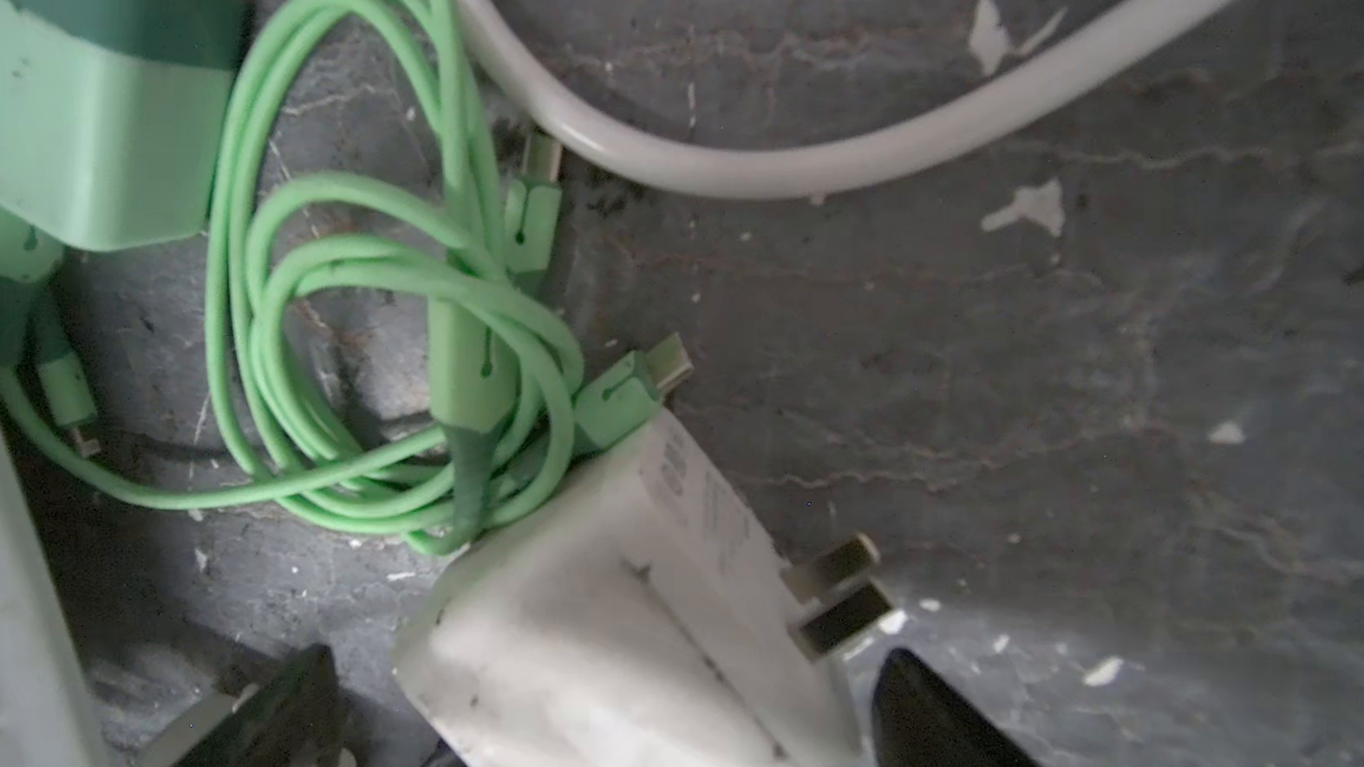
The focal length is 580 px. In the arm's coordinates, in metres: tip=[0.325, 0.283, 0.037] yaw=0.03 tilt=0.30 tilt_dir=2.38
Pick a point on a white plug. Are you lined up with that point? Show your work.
White plug: pixel (625, 648)
Going straight down, the gripper lands at: (604, 673)
Error right in the picture: about 0.004 m
Error up in the picture: about 0.011 m
Picture right, in the arm's axes = (cos(yaw), sin(yaw)) = (cos(0.03), sin(0.03)) = (1.000, 0.030)
Picture up, in the arm's axes = (-sin(yaw), cos(yaw)) = (-0.030, 1.000)
Move = error right * picture right + error up * picture up = 0.004 * (1.000, 0.030) + 0.011 * (-0.030, 1.000) = (0.004, 0.011) m
Target = tip + move = (0.325, 0.283) + (0.004, 0.011) = (0.329, 0.294) m
Distance to move = sqrt(0.004^2 + 0.011^2) = 0.012 m
Lined up (within 0.02 m)? 0.012 < 0.02, so yes
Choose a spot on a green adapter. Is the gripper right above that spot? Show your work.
Green adapter: pixel (48, 89)
Going straight down, the gripper lands at: (604, 673)
Error right in the picture: about -0.082 m
Error up in the picture: about 0.083 m
Picture right, in the arm's axes = (cos(yaw), sin(yaw)) = (cos(0.03), sin(0.03)) = (1.000, 0.030)
Picture up, in the arm's axes = (-sin(yaw), cos(yaw)) = (-0.030, 1.000)
Move = error right * picture right + error up * picture up = -0.082 * (1.000, 0.030) + 0.083 * (-0.030, 1.000) = (-0.084, 0.081) m
Target = tip + move = (0.325, 0.283) + (-0.084, 0.081) = (0.241, 0.364) m
Distance to move = sqrt((-0.084)^2 + 0.081^2) = 0.117 m
Lined up (within 0.02 m)? 0.117 >= 0.02, so no
